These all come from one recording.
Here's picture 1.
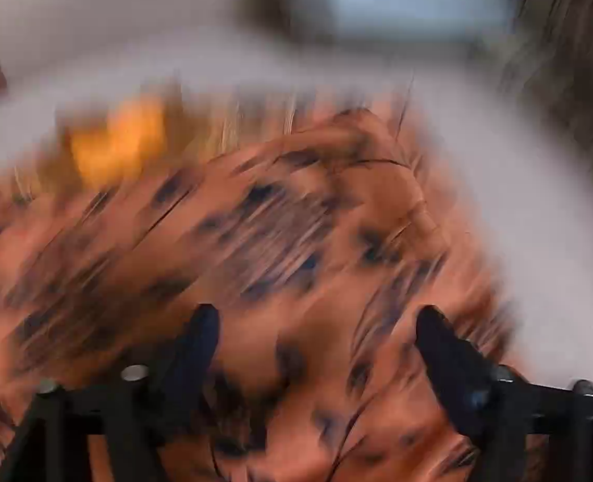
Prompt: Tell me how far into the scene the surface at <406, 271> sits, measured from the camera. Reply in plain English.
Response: Approximately 21.1 cm.

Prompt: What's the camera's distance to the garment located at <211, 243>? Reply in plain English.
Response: Maybe 20.7 cm.

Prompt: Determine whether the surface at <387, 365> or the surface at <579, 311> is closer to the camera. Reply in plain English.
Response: Looks like the surface at <387, 365>.

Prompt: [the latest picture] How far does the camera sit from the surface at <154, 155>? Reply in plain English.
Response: Maybe 22.7 cm.

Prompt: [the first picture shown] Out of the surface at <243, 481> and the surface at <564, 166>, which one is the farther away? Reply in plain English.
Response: The surface at <564, 166>, by depth.

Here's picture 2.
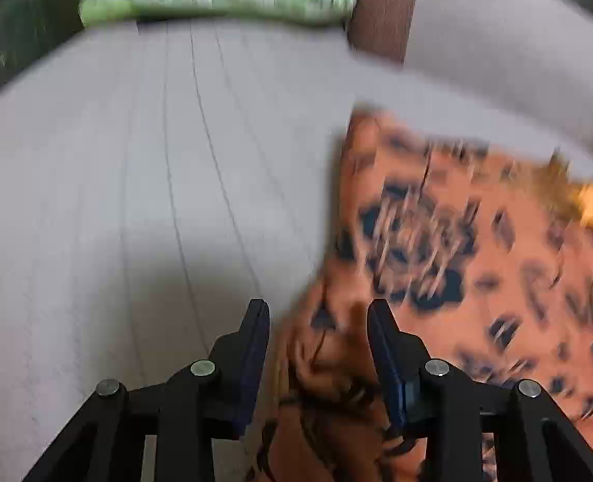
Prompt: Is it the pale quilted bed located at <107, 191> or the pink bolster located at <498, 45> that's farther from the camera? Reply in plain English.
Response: Probably the pink bolster.

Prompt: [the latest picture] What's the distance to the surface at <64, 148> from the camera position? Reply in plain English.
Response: 21.8 cm or so.

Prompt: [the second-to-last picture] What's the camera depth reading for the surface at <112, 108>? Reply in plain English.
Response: That's 28.4 cm.

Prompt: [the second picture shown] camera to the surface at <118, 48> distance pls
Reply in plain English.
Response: That's 36.4 cm.

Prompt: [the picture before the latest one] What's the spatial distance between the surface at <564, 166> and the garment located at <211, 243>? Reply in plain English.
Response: It comes to 41.9 cm.

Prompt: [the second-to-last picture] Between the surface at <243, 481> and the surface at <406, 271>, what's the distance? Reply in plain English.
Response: Best guess: 17.1 cm.

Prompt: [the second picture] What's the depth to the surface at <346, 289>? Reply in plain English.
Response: 13.9 cm, roughly.

